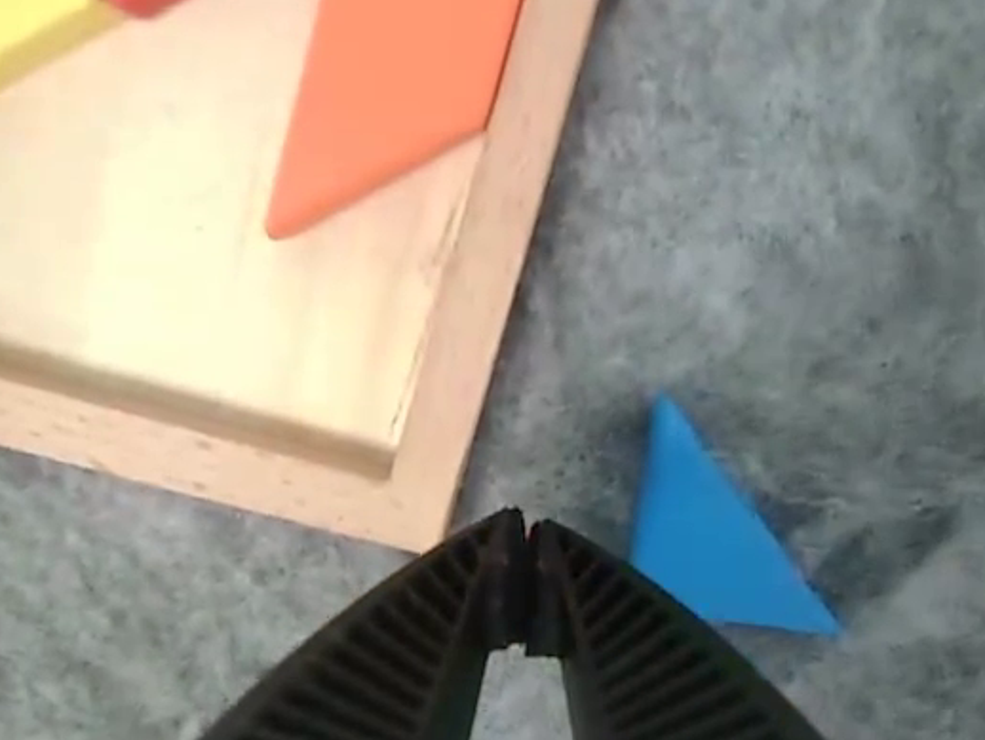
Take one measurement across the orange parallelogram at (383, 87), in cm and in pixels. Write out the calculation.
Actual size ≈ 2.5 cm
Edge pixels: (304, 68), (487, 114)
Size in the image = sqrt((487 - 304)^2 + (114 - 68)^2) = 189 px
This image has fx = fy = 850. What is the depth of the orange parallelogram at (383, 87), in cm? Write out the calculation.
Depth = focal length * actual size / size in the image = 850 * 2.5 / 189 = 11.2 cm
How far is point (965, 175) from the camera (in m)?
0.13
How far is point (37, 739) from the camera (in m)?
0.14
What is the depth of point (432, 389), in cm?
12.4
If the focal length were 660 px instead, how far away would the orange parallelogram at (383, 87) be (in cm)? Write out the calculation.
Depth = focal length * actual size / size in the image = 660 * 2.5 / 189 = 8.7 cm
